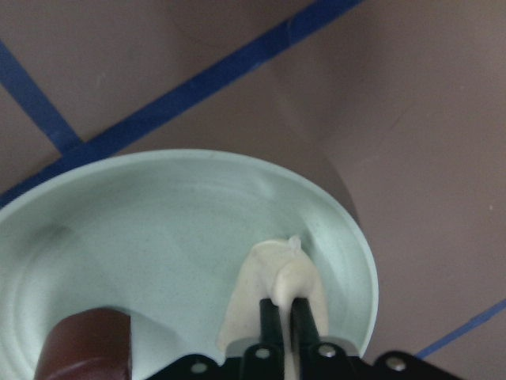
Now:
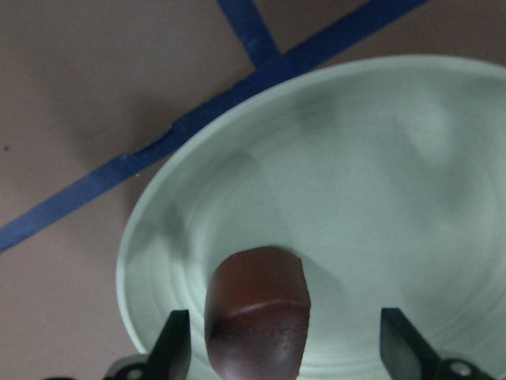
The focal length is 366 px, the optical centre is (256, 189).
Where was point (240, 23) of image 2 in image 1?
[42, 119]
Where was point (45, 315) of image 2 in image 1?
out of view
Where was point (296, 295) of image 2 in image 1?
[114, 352]
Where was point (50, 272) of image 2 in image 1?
out of view
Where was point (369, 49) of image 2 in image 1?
[161, 137]
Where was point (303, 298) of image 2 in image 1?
[121, 353]
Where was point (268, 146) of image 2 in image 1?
[82, 219]
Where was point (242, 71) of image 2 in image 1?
[50, 157]
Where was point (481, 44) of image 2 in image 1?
[251, 132]
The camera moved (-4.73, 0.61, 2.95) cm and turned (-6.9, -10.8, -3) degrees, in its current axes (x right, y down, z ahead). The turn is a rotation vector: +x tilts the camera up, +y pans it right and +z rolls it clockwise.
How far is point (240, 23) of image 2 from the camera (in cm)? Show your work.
In image 1: (42, 119)
Lens distortion: small
Corrected for the turn = (42, 119) rotated by (6.9, 10.8, 3) degrees = (126, 71)
Parallax in x = 126 - 240 = -114 px
Pixels from centre = 126 - 256 = -130 px
Depth = (focal length × move right - pixels from centre × move ahead) / parallax = (366 × (-4.73) - (-130) × 2.95) / (-114) = (-1731.18 - (-383.5)) / (-114) = -1347.68 / (-114) = 11.8 cm
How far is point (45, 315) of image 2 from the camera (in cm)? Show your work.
In image 1: out of view, so can't triangulate
Depth by eye ≈ 18.4 cm
